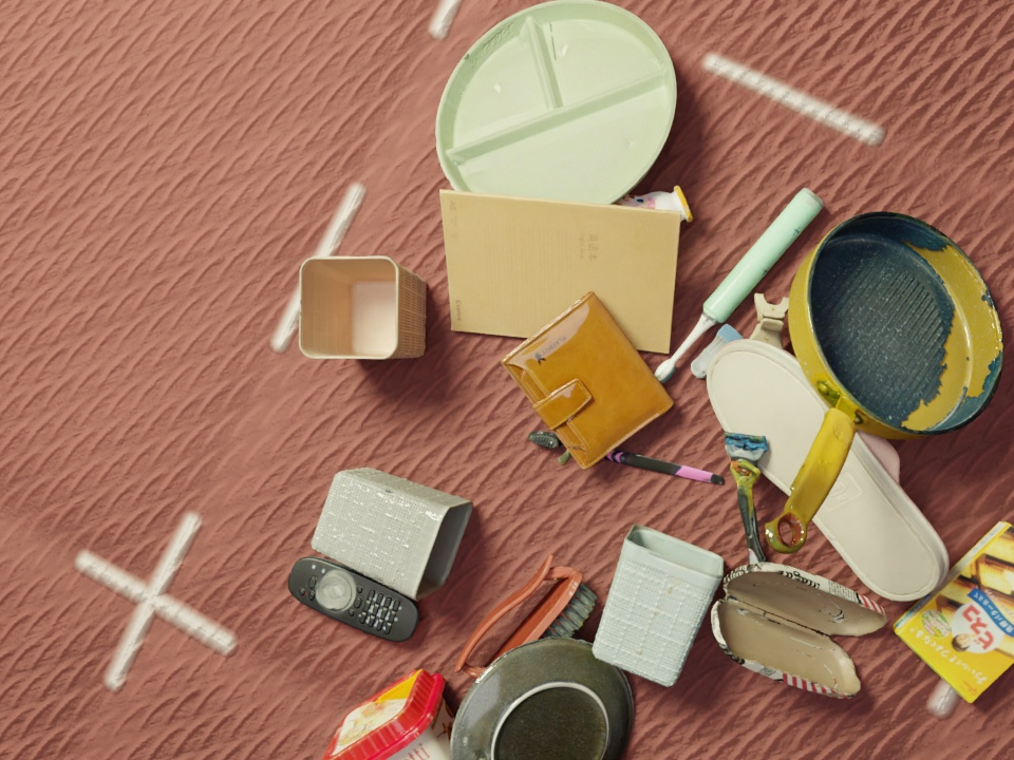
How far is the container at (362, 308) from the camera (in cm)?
89.5
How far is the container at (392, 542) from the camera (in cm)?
90.3
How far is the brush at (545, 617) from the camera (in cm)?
89.6
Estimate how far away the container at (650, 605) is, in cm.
87.0
